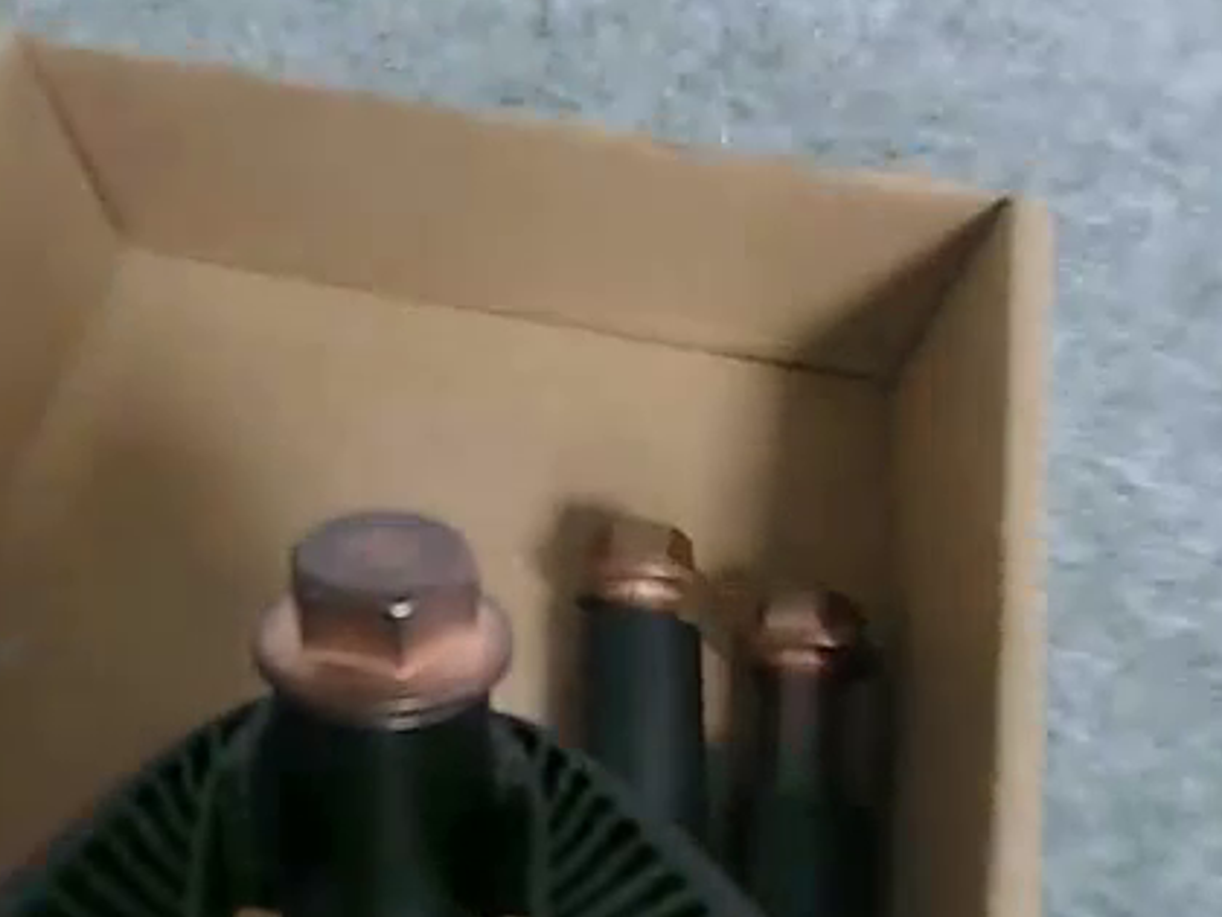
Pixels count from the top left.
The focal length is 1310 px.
**Please tell me the depth of the cardboard box as seen from the camera.**
about 234 mm

**open gripper how much for the copper bolt at (641, 563)?**
about 16 mm

